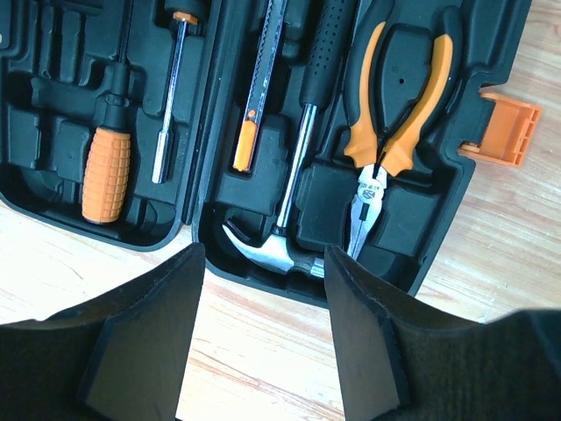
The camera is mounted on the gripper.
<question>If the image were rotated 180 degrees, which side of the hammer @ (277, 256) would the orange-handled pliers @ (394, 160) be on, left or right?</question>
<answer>Left</answer>
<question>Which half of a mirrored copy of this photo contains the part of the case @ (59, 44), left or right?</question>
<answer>Right</answer>
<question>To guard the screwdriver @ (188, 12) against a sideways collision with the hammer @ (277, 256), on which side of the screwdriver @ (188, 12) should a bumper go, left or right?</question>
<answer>Right</answer>
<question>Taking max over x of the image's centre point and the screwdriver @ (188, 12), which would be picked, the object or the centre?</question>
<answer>The centre</answer>
